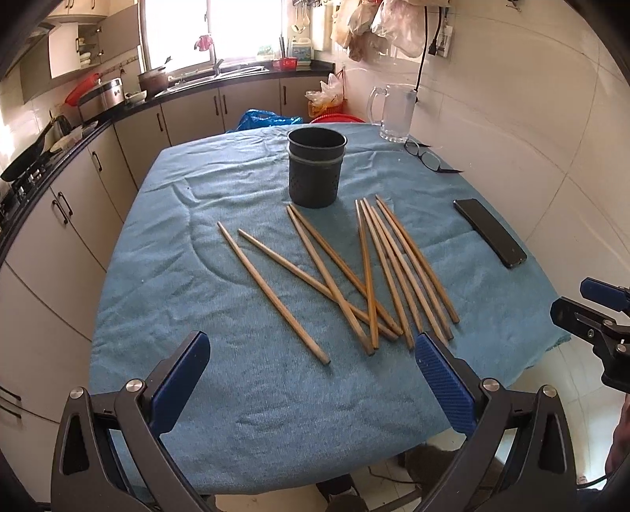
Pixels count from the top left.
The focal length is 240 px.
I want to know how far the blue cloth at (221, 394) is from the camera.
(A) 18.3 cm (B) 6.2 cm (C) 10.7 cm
A
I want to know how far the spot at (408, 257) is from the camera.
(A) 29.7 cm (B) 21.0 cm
A
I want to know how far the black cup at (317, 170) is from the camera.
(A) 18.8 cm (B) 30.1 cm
B
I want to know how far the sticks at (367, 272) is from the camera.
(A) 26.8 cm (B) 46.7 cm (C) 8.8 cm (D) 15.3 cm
A
